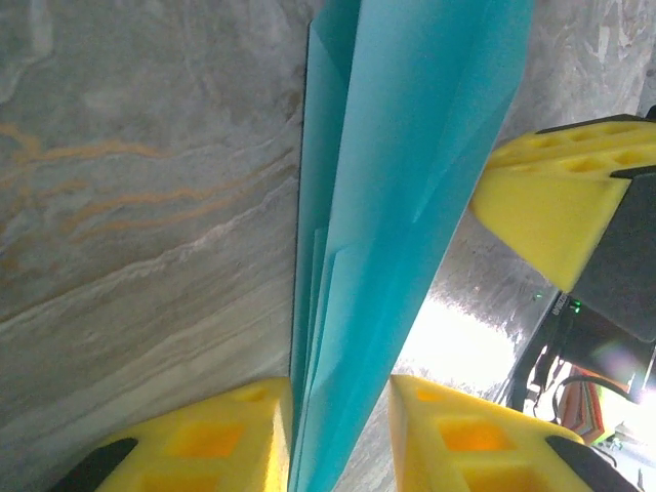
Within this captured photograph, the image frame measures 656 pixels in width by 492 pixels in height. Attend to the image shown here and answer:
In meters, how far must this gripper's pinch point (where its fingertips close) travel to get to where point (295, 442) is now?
0.03

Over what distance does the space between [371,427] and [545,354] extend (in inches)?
10.89

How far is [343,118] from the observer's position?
0.09 metres

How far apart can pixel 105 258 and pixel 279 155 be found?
3.7 cm

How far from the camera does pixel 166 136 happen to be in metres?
0.06

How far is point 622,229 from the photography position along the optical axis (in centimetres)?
10.5

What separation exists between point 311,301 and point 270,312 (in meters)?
0.01

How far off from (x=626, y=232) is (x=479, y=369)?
15.2 centimetres

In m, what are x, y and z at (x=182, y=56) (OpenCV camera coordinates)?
(-0.023, -0.029, 0.061)

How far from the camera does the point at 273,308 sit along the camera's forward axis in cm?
9.0

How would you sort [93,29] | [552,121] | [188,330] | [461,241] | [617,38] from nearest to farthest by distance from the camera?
[93,29]
[188,330]
[461,241]
[552,121]
[617,38]

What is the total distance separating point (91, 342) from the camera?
6.2cm

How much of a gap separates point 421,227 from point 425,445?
2.86 inches

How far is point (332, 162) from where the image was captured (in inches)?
3.53

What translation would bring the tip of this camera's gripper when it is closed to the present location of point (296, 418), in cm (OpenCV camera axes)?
(-1.1, 1.1, 1.5)

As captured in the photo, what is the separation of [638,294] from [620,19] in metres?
0.25

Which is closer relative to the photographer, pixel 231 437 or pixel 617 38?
pixel 231 437

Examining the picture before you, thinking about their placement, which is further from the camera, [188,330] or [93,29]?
[188,330]

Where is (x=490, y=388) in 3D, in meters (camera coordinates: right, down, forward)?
(0.107, 0.097, 0.271)

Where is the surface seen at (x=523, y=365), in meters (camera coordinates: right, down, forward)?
(0.157, 0.098, 0.331)

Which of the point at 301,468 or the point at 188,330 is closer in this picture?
the point at 188,330

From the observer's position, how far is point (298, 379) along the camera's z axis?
104 millimetres

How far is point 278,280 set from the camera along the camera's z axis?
89 millimetres

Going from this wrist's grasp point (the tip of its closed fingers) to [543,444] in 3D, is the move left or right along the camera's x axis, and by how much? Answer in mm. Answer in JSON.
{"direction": "right", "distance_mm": 31}

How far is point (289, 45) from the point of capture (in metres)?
0.07

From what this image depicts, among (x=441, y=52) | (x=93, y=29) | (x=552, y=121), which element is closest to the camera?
(x=93, y=29)

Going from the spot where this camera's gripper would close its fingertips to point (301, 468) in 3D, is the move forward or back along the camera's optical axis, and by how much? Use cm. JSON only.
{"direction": "forward", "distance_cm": 2.1}
